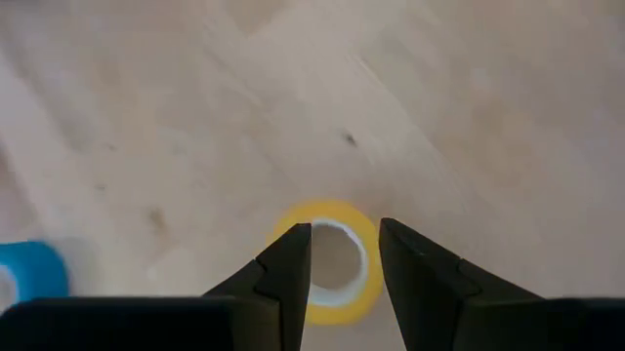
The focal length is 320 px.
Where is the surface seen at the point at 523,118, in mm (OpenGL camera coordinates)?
(113, 32, -169)

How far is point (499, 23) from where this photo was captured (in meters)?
0.18

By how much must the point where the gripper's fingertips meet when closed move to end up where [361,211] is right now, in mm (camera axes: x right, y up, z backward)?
(17, -1, -71)

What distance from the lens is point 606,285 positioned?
0.16m

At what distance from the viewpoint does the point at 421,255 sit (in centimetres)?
7.5

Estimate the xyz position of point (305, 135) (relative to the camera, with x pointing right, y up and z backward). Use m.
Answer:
(-0.005, 0.025, -0.190)

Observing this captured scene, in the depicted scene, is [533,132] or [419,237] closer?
[419,237]

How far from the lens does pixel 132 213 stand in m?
0.21

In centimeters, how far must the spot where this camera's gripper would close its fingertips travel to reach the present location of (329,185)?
7.7

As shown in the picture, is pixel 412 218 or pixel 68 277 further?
pixel 68 277

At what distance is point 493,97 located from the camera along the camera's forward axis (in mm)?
173

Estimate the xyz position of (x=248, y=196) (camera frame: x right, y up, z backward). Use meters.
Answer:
(-0.040, -0.012, -0.193)

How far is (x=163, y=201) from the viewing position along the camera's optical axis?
20.3cm

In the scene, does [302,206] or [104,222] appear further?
[104,222]

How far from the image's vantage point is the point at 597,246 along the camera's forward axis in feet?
0.52

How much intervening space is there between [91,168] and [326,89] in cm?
16.9

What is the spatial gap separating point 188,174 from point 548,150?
208 millimetres

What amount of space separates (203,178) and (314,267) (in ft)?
0.29

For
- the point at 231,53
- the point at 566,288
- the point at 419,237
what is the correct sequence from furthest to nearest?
the point at 231,53, the point at 566,288, the point at 419,237

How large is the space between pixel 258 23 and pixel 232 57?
2.7cm

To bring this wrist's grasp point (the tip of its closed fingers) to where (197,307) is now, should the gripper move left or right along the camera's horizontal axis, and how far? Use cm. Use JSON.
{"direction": "left", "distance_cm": 2.3}

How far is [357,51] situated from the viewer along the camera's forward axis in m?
0.19

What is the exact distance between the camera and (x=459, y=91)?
0.18m

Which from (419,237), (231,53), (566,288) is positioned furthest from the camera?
(231,53)

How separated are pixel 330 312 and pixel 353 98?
0.390 feet

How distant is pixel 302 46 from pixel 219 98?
0.06 meters

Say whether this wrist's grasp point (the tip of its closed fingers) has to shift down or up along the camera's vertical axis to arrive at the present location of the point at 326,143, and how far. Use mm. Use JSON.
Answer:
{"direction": "up", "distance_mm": 38}
